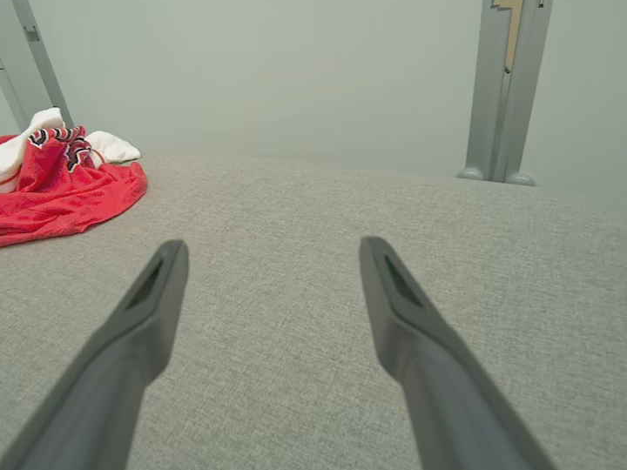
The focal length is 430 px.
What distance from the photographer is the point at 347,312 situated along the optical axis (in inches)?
10.26

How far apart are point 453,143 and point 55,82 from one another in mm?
961

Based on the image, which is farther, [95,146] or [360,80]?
[360,80]

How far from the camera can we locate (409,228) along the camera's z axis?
1.090 ft

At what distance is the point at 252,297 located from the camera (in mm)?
277

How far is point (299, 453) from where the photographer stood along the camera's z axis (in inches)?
7.66

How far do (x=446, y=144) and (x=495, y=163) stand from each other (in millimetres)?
77

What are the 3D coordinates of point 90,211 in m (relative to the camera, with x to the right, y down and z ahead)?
(-0.208, -0.022, 0.379)

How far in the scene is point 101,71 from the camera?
92.4 cm

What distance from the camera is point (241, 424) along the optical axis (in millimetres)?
207

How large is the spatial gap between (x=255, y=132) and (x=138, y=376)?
79.5 cm

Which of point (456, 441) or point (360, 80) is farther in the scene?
point (360, 80)

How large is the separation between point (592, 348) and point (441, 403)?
202mm

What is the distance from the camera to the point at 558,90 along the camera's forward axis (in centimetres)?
59.5

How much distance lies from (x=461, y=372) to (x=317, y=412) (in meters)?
0.150

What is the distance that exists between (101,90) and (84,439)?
1.083 m

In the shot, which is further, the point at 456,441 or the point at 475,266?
the point at 475,266

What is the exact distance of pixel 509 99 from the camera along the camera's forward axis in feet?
2.053

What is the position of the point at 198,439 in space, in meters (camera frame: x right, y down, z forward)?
(-0.055, 0.097, 0.202)

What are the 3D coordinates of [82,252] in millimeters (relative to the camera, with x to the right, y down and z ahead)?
(-190, 15, 336)

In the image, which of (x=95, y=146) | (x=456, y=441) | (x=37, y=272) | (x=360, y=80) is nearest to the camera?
(x=456, y=441)

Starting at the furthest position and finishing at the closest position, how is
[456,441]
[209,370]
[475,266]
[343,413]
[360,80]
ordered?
1. [360,80]
2. [475,266]
3. [209,370]
4. [343,413]
5. [456,441]

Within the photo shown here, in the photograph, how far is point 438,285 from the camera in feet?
0.900
